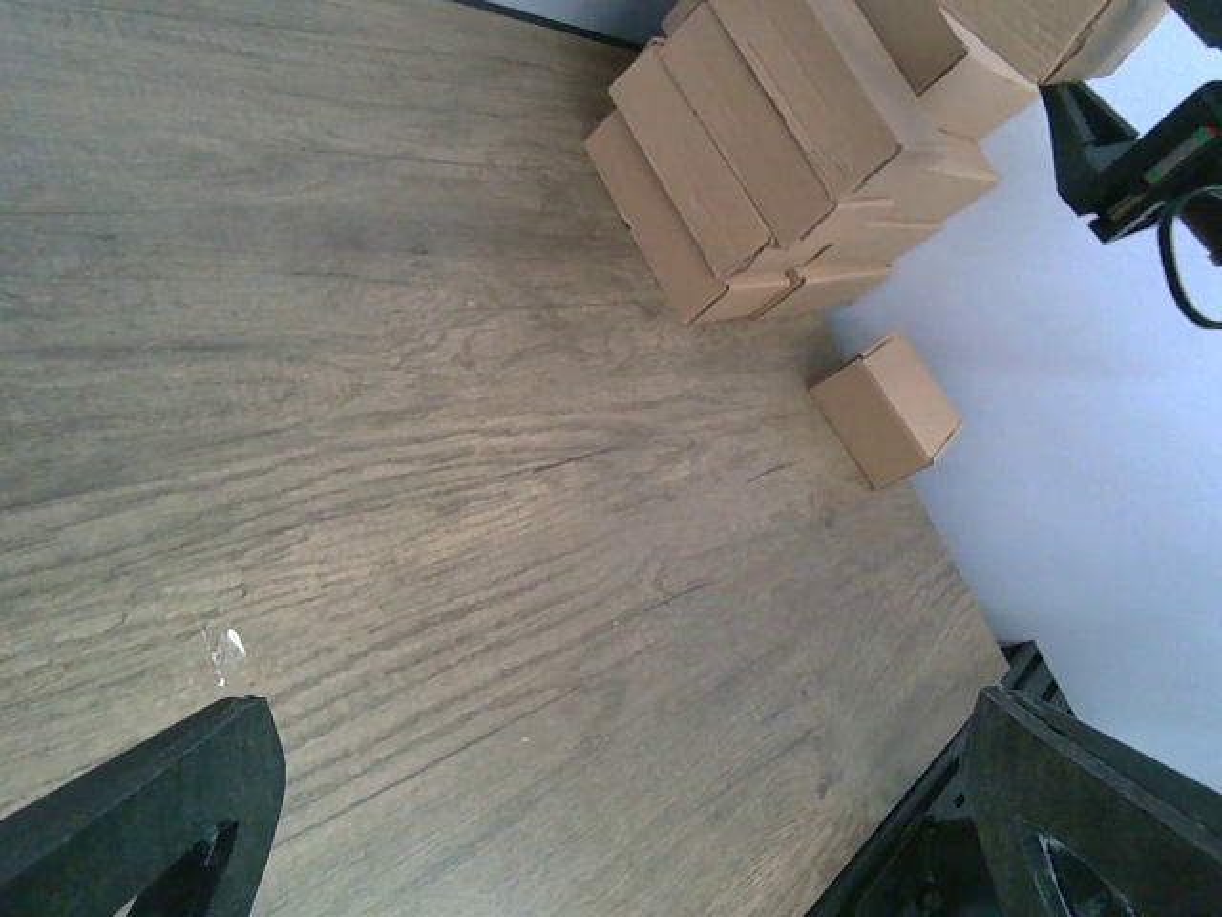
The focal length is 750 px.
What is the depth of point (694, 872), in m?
0.40
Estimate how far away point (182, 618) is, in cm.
30.4
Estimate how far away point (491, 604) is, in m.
0.40
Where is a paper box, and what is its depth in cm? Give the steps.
Position in the image: (701, 58)
Opposite edges: (716, 144), (774, 108)
Size in the image = sqrt((774 - 716)^2 + (144 - 108)^2) = 68 px
Actual size: about 4.8 cm
Distance from the camera = focal length * actual size / size in the image = 750 * 4.8 / 68 = 52.9 cm
